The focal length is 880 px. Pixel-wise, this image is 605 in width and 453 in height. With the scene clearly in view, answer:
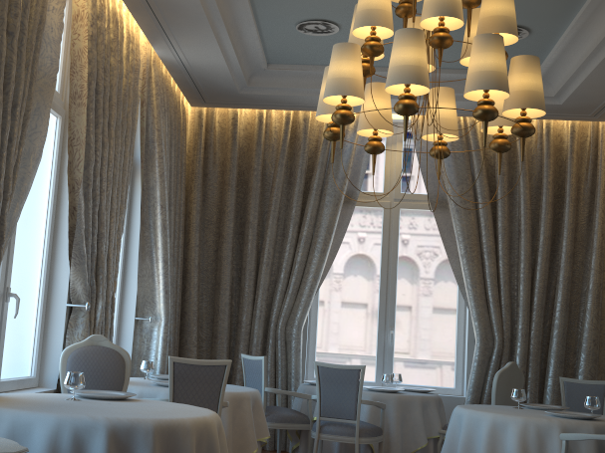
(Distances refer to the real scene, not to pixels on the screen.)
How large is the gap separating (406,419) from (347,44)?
179 inches

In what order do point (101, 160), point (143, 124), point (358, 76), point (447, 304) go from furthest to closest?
point (447, 304), point (143, 124), point (101, 160), point (358, 76)

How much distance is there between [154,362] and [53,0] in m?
4.49

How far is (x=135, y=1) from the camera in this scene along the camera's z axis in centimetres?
744

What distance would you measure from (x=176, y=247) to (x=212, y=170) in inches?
51.2

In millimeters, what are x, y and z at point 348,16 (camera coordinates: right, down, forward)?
(426, -1972, 8306)

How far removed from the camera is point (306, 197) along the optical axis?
10.9m

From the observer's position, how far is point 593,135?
422 inches

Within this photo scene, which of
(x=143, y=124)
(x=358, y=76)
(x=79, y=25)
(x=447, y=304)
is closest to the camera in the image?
(x=358, y=76)

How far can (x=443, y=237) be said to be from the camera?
10.7 metres

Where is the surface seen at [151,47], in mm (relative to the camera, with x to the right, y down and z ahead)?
(-1557, -1859, 9024)

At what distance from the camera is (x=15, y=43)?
5209 millimetres

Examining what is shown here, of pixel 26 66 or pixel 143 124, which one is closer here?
pixel 26 66

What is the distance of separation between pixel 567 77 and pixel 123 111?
4586 millimetres

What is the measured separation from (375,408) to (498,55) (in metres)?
4.49

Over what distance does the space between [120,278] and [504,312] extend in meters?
4.37

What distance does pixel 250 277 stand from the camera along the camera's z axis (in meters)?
10.5

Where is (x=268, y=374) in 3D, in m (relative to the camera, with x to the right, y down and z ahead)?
(-0.40, 1.73, 10.34)

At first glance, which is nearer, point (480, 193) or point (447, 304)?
point (480, 193)

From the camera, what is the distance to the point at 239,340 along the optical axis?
10.4 metres

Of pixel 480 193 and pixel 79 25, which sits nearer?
pixel 79 25

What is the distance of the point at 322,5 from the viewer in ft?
26.4

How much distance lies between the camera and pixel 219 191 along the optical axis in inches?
430
